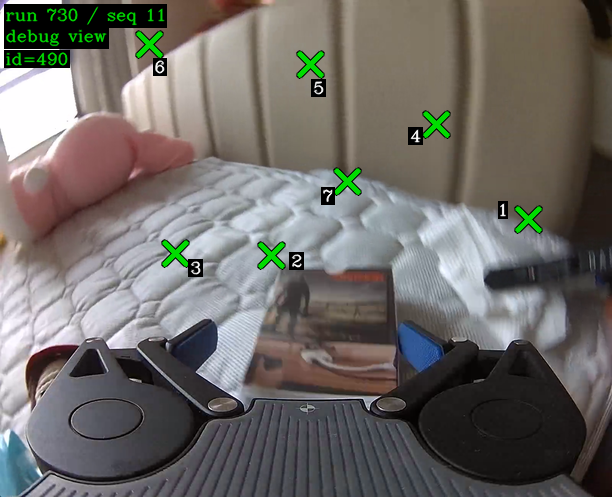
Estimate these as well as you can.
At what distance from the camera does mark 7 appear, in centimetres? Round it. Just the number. 41
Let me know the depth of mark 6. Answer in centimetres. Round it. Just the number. 88
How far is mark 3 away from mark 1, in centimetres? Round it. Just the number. 44
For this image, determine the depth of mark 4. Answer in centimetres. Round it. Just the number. 32
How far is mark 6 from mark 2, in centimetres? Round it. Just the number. 130
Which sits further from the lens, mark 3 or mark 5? mark 5
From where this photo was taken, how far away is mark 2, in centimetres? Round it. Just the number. 28
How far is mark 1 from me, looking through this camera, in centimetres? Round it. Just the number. 29
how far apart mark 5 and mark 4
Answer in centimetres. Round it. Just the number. 22
